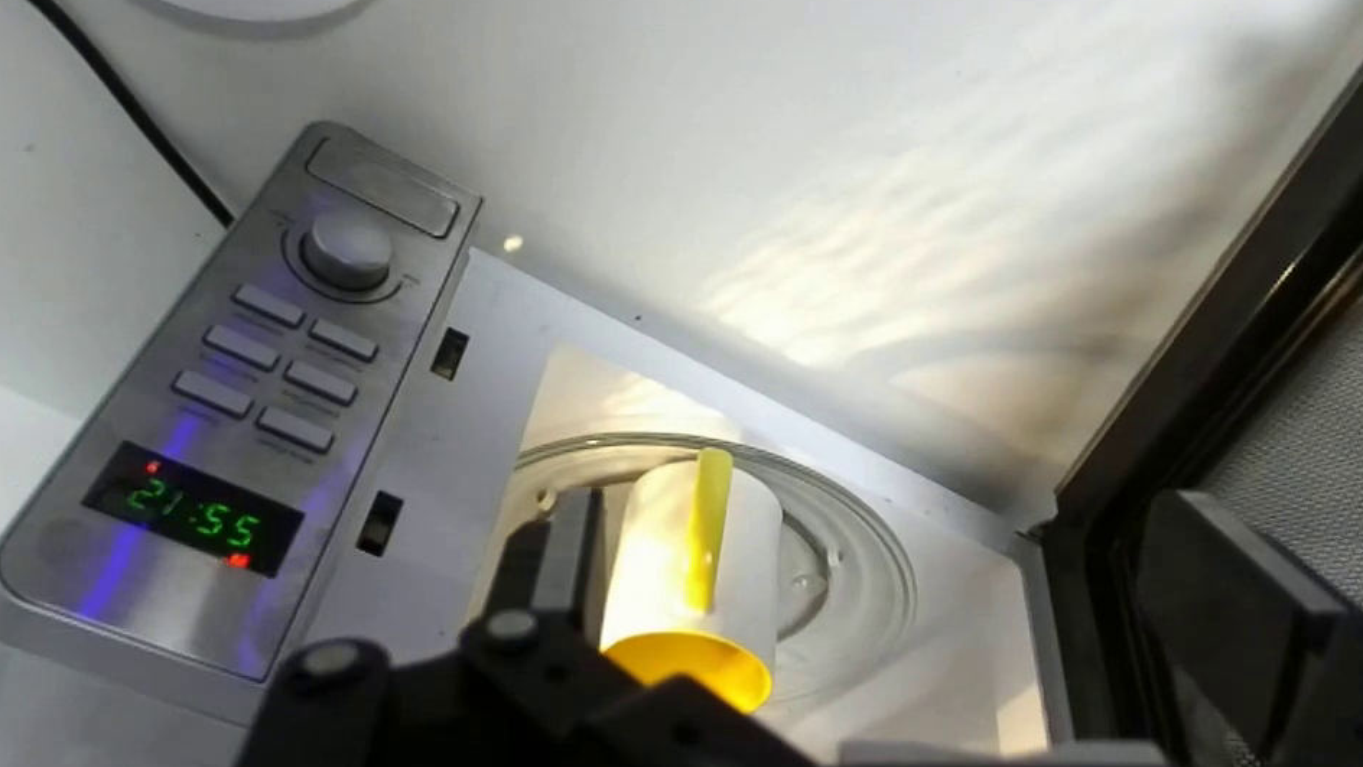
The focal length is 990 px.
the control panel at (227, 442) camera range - 31 centimetres
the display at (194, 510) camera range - 29 centimetres
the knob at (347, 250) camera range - 36 centimetres
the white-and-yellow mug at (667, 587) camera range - 44 centimetres
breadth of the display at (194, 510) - 2 centimetres
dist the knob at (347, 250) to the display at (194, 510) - 12 centimetres
